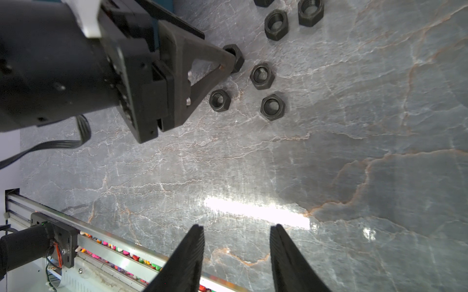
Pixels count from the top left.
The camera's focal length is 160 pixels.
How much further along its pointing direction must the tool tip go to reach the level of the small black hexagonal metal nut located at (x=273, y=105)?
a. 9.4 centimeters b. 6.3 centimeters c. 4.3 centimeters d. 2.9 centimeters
a.
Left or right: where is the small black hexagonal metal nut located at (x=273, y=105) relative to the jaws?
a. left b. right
b.
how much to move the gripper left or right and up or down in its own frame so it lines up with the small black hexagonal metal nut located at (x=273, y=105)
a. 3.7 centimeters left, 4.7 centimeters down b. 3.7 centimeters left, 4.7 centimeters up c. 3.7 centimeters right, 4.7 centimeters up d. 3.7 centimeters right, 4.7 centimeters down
c.
